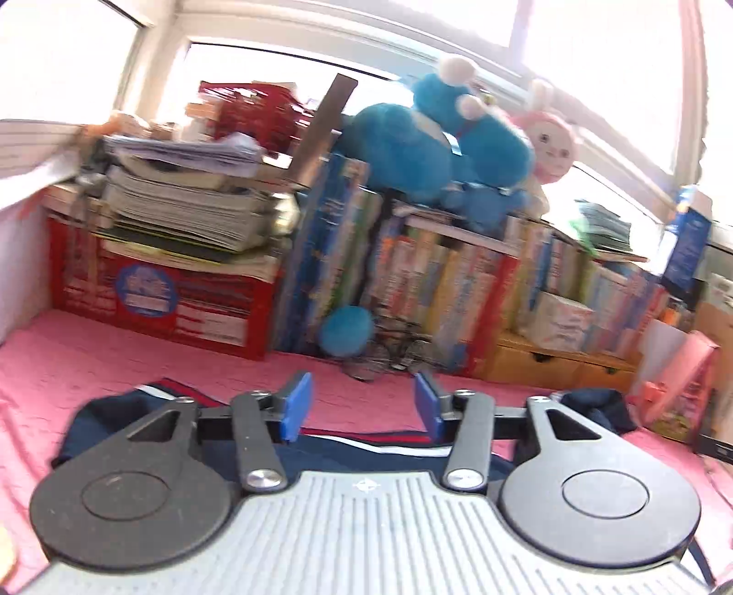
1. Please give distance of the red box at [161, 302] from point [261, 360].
Around 16.2 cm.
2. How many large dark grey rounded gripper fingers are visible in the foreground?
There are two large dark grey rounded gripper fingers in the foreground.
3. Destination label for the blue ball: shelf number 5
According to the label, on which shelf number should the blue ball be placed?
The blue ball should be placed on shelf number 5.
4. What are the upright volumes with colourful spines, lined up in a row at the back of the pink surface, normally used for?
They are normally used for reading and study.
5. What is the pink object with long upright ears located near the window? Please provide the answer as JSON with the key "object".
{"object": "plush rabbit"}
